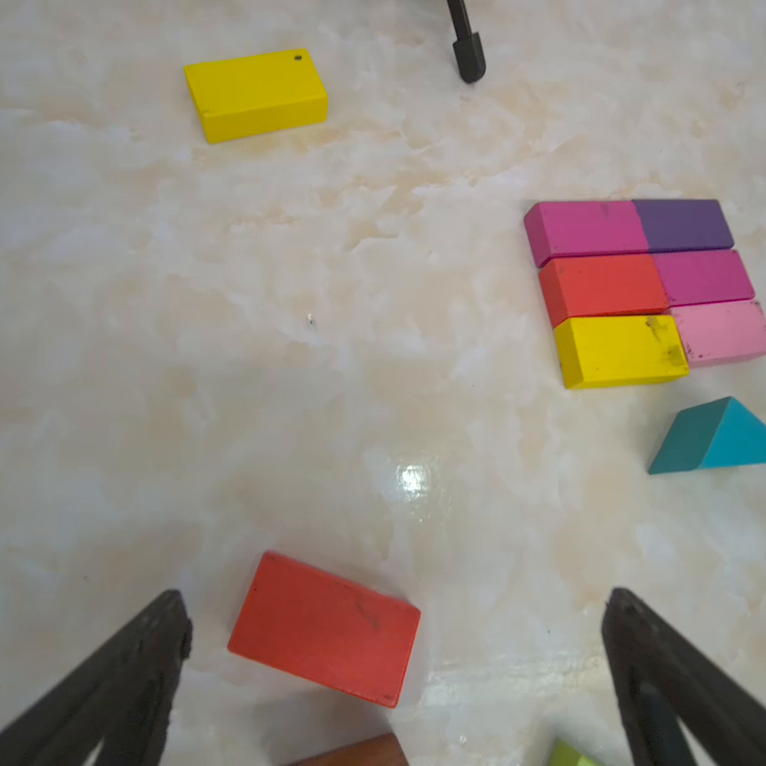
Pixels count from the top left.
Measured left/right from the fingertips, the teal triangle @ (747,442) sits 0.151 m right.
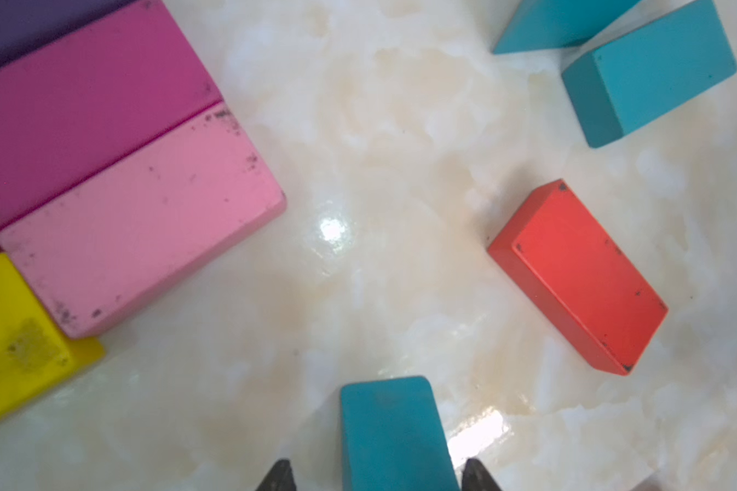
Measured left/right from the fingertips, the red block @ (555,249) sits 0.056 m right.
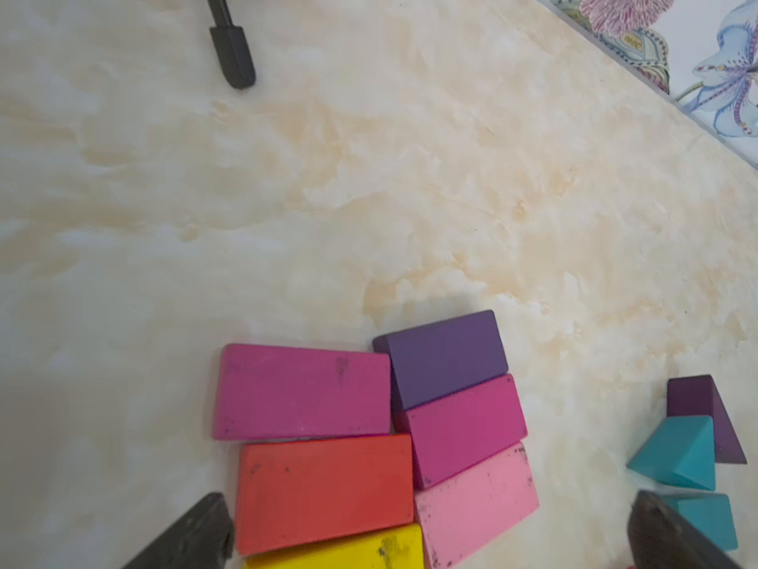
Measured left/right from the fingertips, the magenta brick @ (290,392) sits 0.049 m left.
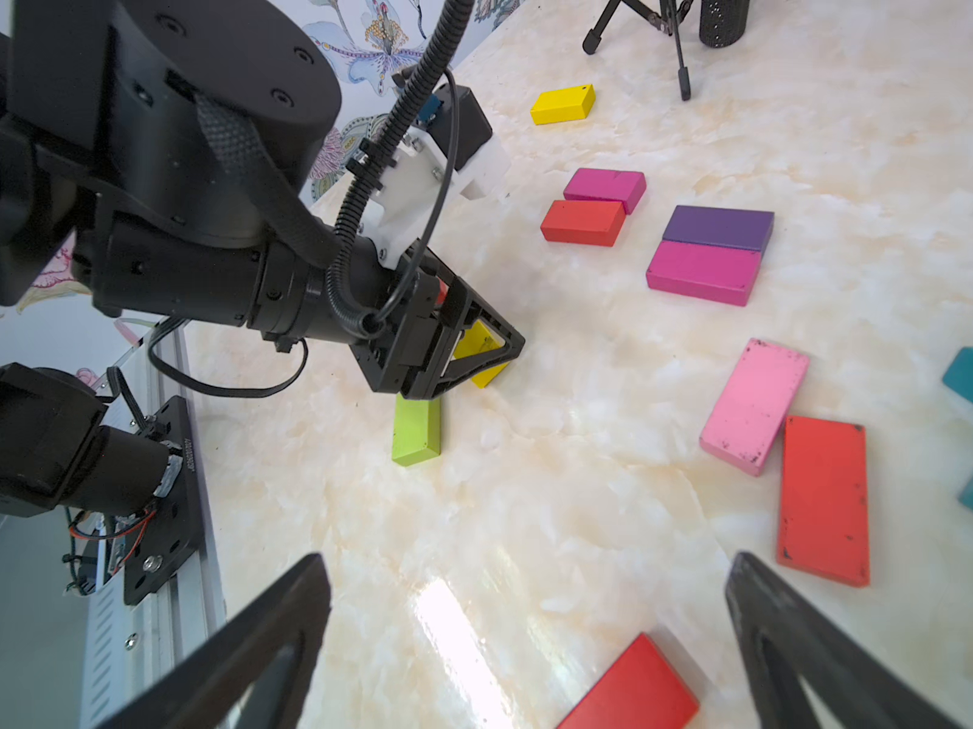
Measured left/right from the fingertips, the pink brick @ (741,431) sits 0.103 m right.
